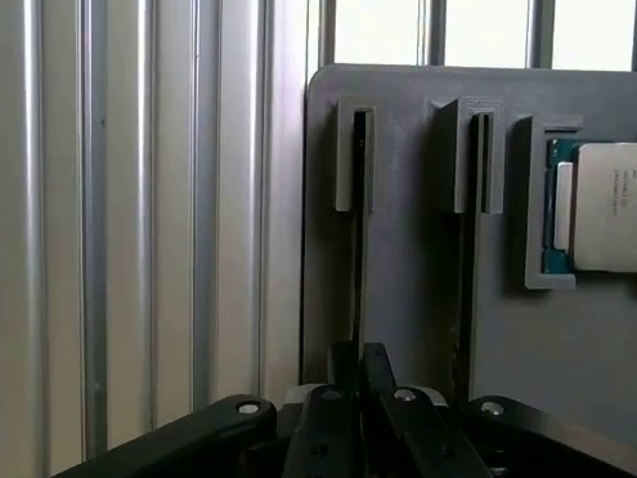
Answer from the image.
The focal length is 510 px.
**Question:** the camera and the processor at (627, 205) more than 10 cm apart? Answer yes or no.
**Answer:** yes

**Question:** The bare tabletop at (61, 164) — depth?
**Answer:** 18.0 cm

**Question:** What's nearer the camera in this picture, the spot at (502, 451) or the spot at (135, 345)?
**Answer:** the spot at (502, 451)

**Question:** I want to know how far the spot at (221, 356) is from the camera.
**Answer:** 18.8 cm

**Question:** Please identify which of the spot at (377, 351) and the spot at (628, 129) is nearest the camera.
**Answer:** the spot at (377, 351)

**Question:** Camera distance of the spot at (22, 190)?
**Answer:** 18.0 cm

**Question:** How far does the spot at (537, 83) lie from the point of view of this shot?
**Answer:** 17.6 cm

